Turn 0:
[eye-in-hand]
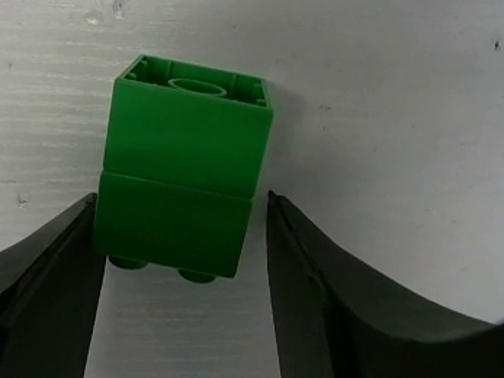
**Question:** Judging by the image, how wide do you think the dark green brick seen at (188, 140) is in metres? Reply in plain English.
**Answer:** The width of the dark green brick seen at (188, 140) is 0.031m.

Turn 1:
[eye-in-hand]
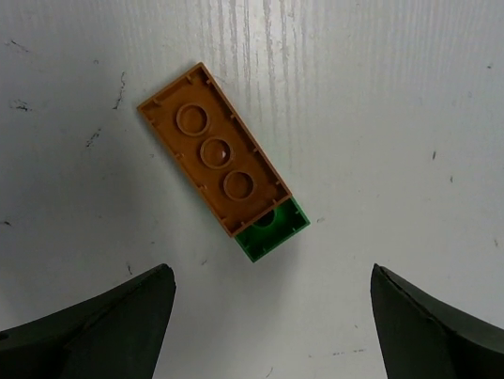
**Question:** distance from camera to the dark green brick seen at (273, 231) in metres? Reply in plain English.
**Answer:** Relative to the camera, the dark green brick seen at (273, 231) sits at a depth of 0.164m.

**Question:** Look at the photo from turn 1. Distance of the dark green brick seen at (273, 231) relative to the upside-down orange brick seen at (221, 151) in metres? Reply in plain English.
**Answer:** The Euclidean distance from the upside-down orange brick seen at (221, 151) to the dark green brick seen at (273, 231) measures 0.040m.

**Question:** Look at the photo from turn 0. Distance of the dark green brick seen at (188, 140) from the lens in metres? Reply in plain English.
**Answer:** The dark green brick seen at (188, 140) is at a depth of 0.113m.

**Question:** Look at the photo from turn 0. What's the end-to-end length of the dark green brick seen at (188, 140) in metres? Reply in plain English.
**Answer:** The maximum extent of the dark green brick seen at (188, 140) is roughly 0.049m.

